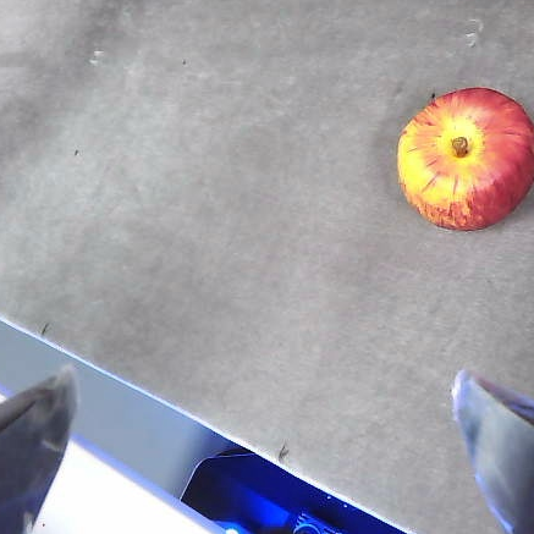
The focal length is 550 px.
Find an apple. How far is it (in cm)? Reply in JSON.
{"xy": [468, 150], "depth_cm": 28.0}
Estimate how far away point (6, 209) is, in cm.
49.3
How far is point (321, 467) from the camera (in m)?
0.315
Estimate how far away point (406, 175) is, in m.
0.294
